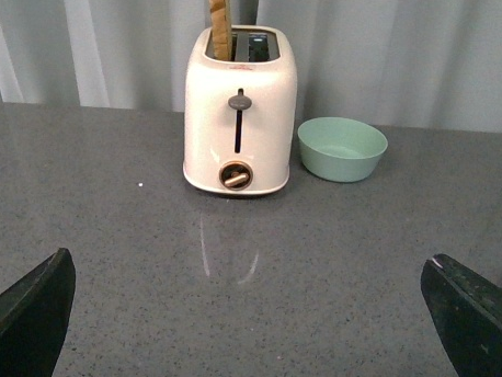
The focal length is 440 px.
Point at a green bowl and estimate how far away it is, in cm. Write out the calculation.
Location: (341, 160)
Edge pixels: (300, 149), (385, 149)
Apparent span = 385 - 300 = 85 px
Physical span ≈ 11.4 cm
Distance from the camera = focal length × physical span / apparent span = 440 × 11.4 / 85 = 59.0 cm
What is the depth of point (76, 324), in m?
0.381
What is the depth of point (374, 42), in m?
0.667
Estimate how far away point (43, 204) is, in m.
0.536
